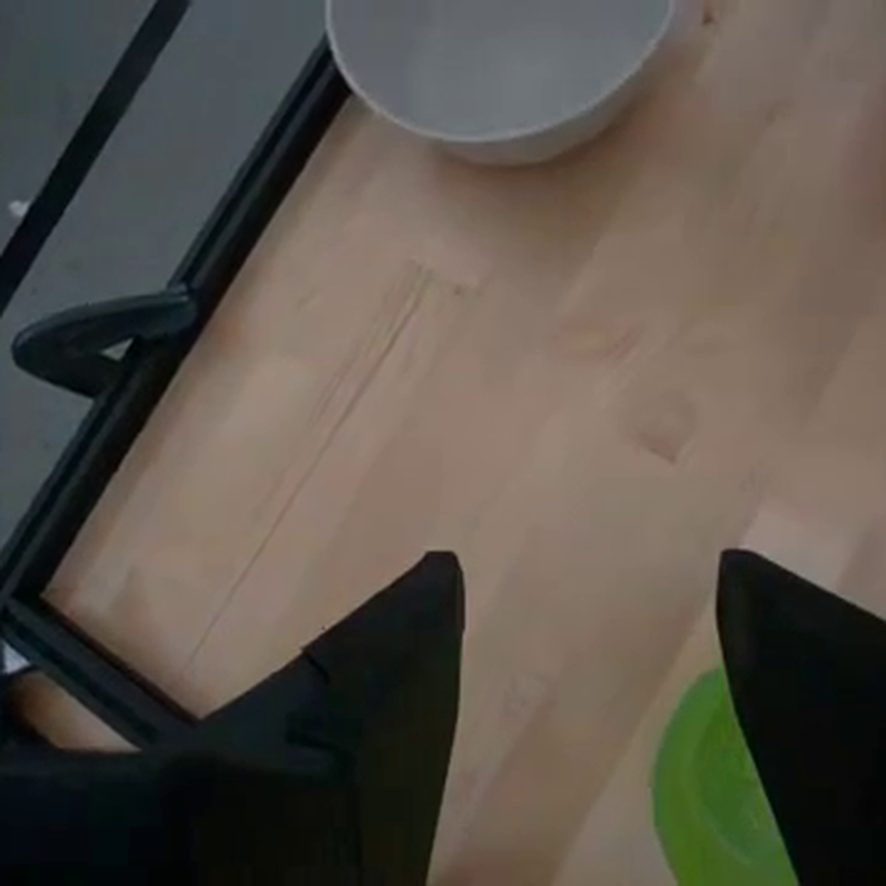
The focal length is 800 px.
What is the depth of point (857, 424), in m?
0.360
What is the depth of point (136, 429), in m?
0.433
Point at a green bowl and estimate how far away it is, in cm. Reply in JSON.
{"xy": [722, 840], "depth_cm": 33.7}
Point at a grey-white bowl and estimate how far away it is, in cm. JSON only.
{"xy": [498, 75], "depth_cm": 43.3}
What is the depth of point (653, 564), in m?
0.367
